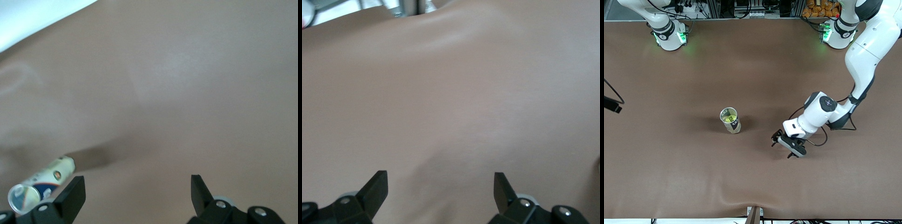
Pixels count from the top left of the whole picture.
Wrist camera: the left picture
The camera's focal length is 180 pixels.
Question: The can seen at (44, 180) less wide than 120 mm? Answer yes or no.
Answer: Yes.

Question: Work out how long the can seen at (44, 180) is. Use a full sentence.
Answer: The span of the can seen at (44, 180) along its longest direction is 210 mm.

